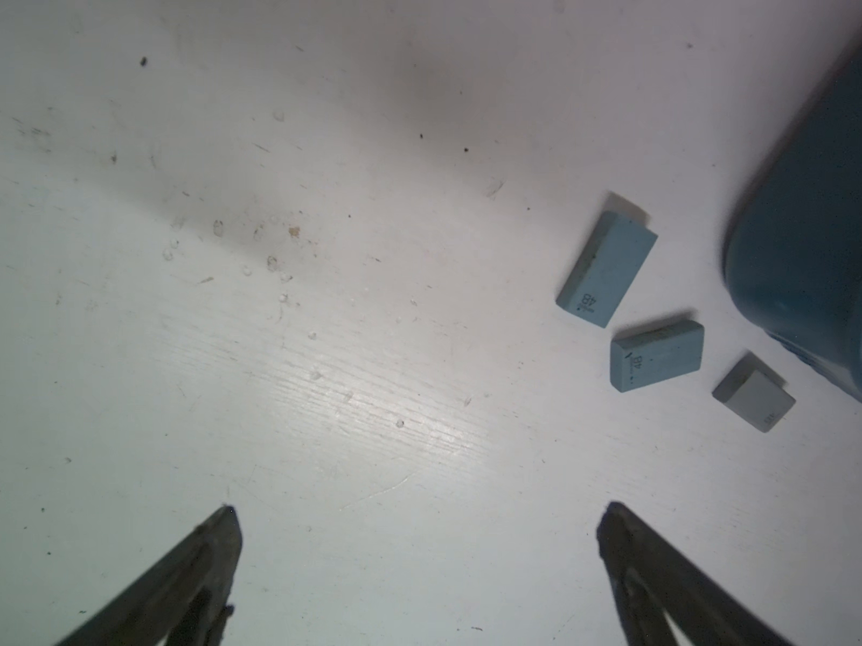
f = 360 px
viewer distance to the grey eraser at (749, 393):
7.9in
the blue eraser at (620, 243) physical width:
1.0in
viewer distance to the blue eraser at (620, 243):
6.2in
